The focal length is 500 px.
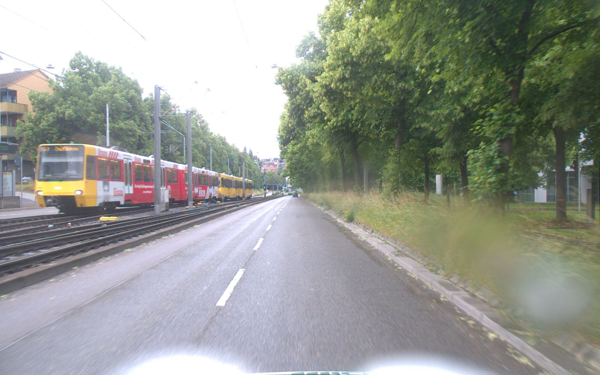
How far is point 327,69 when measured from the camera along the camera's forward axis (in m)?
18.3

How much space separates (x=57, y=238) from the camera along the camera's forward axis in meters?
13.2

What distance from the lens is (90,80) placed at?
6928 cm

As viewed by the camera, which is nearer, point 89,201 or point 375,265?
point 375,265

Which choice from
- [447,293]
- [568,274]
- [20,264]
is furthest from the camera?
[20,264]

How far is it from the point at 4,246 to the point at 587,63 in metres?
15.5

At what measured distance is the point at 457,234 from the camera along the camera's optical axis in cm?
970

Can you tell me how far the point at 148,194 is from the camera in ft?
112

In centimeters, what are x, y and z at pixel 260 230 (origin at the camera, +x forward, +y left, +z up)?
(1838, 163, -158)

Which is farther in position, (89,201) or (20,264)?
(89,201)

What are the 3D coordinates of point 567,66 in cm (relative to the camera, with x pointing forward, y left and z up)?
(1265, -659, 281)

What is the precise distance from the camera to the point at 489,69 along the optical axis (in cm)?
953

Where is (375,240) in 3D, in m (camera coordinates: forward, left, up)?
(14.06, -1.95, -1.48)

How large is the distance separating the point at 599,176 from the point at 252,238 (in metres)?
47.7

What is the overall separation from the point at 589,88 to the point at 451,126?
866 cm

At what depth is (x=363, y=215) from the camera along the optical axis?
61.0ft

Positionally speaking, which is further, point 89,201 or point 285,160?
point 285,160

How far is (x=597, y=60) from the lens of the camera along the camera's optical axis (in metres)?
12.5

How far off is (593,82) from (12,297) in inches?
504

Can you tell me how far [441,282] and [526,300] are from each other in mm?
2071

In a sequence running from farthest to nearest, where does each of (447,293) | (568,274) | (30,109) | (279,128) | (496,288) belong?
(30,109) → (279,128) → (447,293) → (496,288) → (568,274)

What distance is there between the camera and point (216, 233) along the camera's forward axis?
16.7m

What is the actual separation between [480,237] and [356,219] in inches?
501
